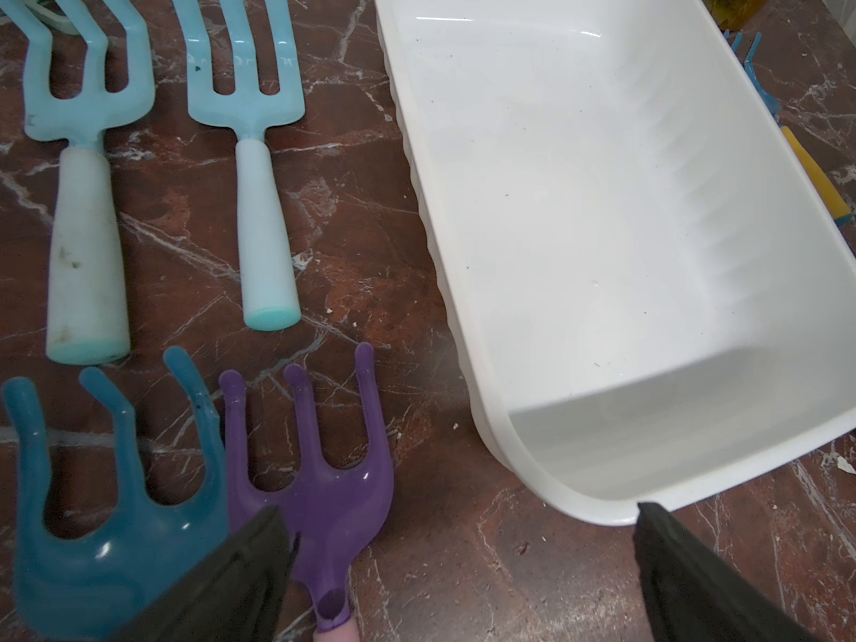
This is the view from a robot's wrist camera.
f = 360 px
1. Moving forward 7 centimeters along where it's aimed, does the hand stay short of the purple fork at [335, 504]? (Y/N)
N
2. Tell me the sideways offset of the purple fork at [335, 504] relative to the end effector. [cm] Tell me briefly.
Close to 6 centimeters left.
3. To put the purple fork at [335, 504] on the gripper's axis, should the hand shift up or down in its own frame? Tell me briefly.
The gripper should go down.
